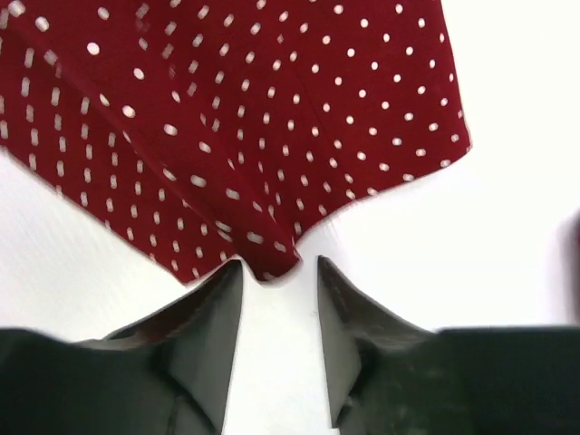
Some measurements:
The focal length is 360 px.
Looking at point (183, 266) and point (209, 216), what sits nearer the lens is point (209, 216).
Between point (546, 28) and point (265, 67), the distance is 15 centimeters.
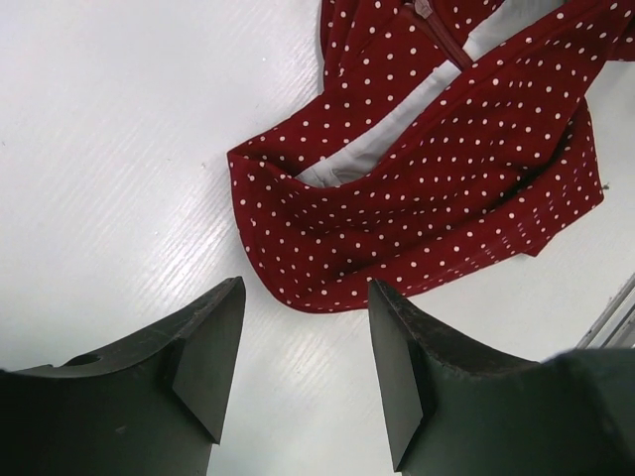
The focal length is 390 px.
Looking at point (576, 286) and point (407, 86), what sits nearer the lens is point (407, 86).
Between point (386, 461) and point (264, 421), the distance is 10 centimeters.
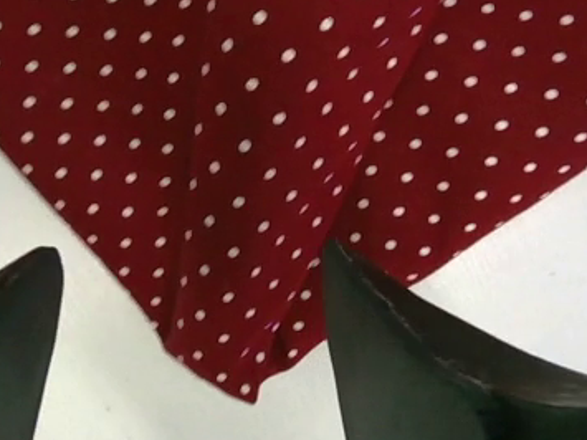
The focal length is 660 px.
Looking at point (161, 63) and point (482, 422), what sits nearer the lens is point (482, 422).
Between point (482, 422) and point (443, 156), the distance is 17 centimeters.
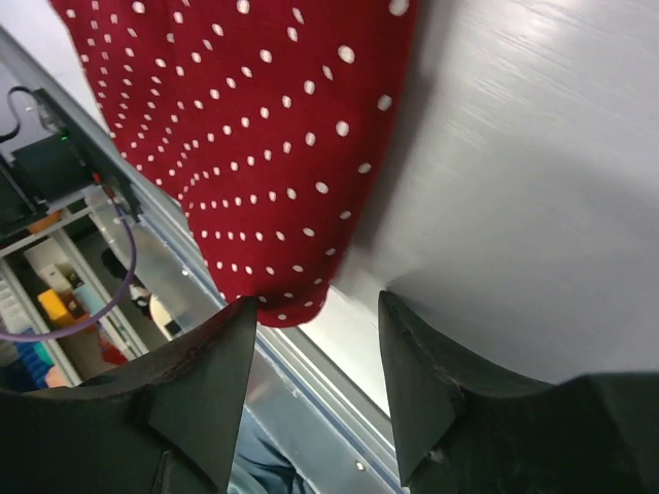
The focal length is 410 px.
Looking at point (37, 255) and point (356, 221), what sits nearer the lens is point (356, 221).
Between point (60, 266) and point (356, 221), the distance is 224 centimeters.
